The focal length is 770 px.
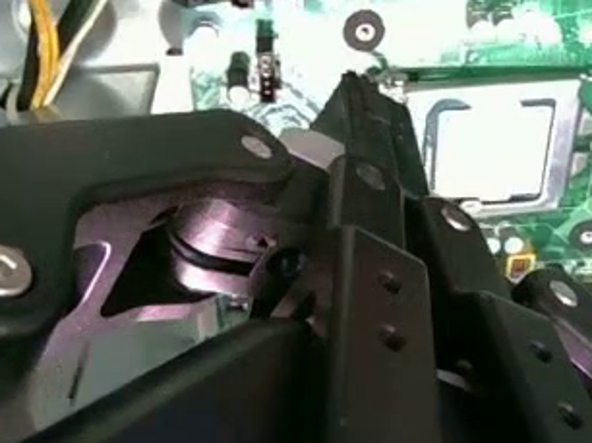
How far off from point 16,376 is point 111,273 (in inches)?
1.20

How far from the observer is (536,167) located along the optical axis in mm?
230

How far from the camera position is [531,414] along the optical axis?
84 mm

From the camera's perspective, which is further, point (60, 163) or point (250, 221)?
point (250, 221)

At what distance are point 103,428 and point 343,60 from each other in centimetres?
16.0

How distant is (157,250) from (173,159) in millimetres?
19

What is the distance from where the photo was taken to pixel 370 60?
213mm

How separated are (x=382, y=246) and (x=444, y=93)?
12.2 cm

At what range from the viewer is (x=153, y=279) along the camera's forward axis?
11.3cm

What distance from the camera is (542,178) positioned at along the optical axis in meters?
0.232

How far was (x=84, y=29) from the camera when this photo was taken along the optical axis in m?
0.194

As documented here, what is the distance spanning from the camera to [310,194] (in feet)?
0.406

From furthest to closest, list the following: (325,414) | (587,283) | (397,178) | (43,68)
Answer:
(587,283) → (43,68) → (397,178) → (325,414)

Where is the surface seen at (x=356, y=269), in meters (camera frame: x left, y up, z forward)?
(-0.007, -0.006, 0.094)

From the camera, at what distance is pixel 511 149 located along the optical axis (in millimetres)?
226

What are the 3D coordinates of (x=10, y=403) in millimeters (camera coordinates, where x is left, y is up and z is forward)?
(27, -17, 74)

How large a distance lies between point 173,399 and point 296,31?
0.150 m

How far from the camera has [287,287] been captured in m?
0.115

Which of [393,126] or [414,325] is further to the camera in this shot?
[393,126]

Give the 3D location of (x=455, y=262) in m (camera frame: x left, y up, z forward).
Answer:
(-0.024, -0.006, 0.117)

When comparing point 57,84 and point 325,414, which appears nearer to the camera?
point 325,414

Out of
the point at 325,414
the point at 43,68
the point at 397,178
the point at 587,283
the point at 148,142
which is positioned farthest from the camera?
the point at 587,283
